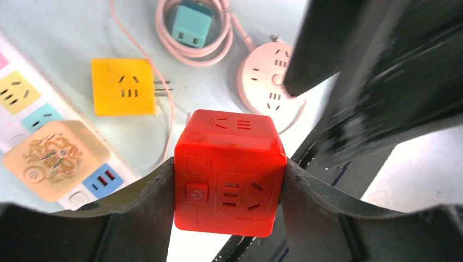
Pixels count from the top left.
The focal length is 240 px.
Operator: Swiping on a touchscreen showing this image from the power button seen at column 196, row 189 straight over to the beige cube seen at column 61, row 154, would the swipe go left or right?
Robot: left
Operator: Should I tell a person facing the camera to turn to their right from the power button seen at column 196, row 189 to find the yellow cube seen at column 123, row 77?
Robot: yes
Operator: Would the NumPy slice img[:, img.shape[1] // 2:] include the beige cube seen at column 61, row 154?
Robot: no
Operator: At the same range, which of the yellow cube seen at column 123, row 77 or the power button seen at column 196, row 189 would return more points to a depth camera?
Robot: the yellow cube
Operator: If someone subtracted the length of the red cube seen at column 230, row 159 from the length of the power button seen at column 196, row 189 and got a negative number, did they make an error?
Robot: no
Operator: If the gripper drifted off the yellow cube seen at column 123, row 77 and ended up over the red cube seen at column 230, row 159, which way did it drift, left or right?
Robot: right
